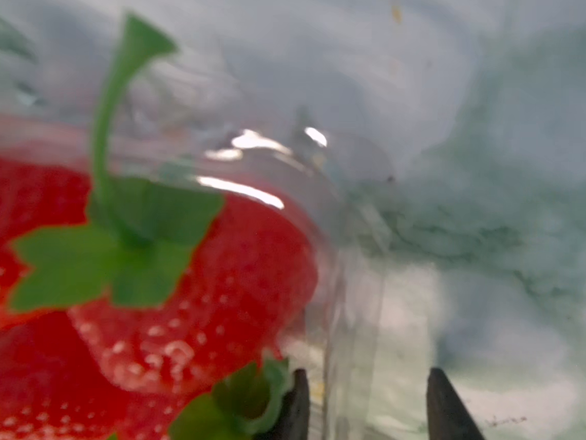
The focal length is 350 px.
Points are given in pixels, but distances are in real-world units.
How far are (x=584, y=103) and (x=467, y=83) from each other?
0.021 meters

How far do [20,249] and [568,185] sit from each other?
0.105m

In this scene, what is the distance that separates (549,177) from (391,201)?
0.032 metres

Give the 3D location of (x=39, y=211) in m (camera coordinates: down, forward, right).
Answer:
(-0.002, 0.077, -0.048)

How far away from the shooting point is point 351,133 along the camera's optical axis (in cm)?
6.8

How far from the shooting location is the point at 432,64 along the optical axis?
5.7 cm

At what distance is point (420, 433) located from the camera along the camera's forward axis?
0.369 feet

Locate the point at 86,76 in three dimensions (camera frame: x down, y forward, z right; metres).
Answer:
(-0.029, 0.081, -0.043)

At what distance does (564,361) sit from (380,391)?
0.171 ft

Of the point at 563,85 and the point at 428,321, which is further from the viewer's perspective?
the point at 428,321

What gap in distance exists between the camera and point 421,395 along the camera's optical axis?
103 millimetres

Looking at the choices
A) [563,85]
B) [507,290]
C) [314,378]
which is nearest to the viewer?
[563,85]

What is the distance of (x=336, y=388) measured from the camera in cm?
11.2

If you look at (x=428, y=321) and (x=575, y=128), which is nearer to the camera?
(x=575, y=128)

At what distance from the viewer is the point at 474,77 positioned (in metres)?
0.055

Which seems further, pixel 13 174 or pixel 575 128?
pixel 13 174

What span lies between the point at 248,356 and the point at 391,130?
0.161ft

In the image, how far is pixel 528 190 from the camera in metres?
0.062

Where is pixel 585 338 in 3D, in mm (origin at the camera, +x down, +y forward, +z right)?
(28, 76, 73)

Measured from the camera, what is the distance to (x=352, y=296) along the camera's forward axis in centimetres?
9.1

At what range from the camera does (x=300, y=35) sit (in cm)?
6.2

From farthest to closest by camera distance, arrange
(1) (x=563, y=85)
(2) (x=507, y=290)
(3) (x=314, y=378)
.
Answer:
(3) (x=314, y=378), (2) (x=507, y=290), (1) (x=563, y=85)

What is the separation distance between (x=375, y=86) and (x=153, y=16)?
4.4 cm
